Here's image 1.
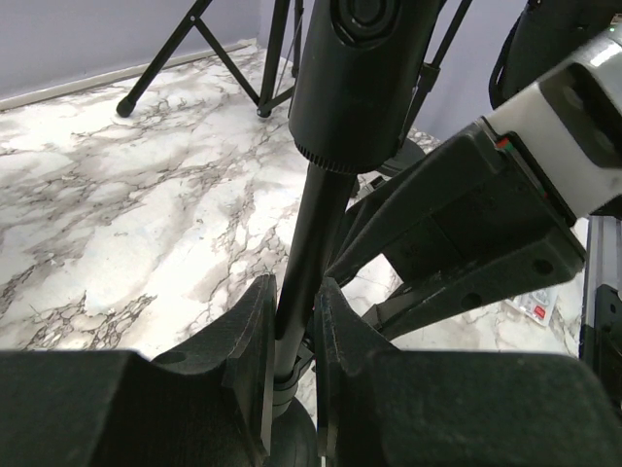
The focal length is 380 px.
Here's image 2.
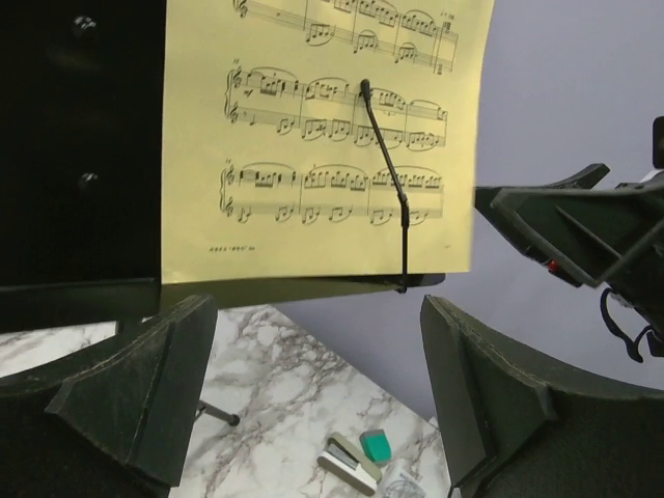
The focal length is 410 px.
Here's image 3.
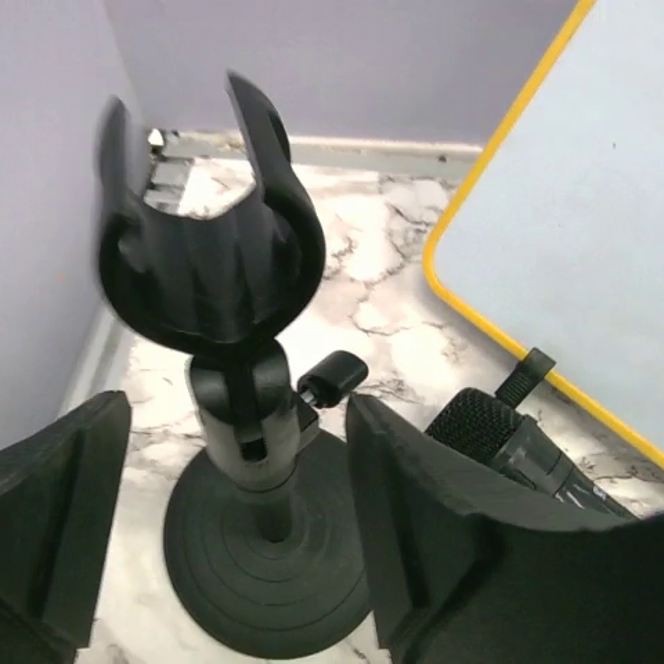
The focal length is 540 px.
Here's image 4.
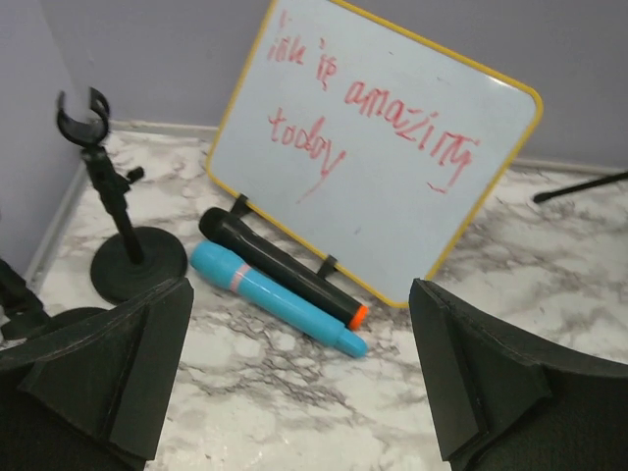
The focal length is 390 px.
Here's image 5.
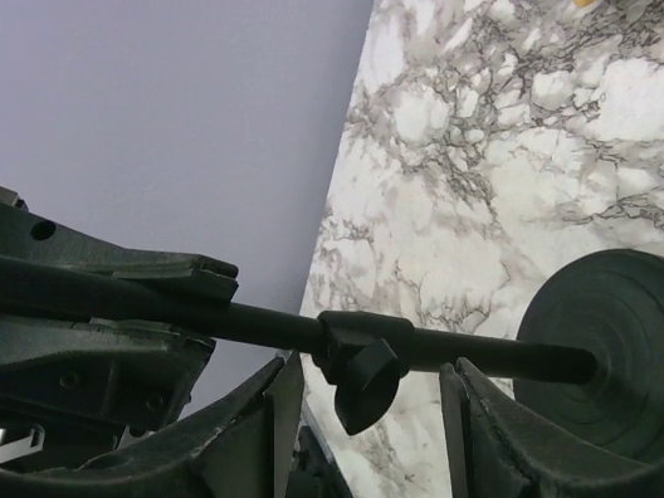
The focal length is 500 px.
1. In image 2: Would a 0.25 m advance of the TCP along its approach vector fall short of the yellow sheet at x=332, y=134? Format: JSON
{"result": false}
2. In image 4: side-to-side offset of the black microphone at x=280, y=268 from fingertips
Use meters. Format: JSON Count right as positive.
{"right_m": -0.039}
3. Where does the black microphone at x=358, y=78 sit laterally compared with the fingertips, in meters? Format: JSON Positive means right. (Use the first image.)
{"right_m": 0.014}
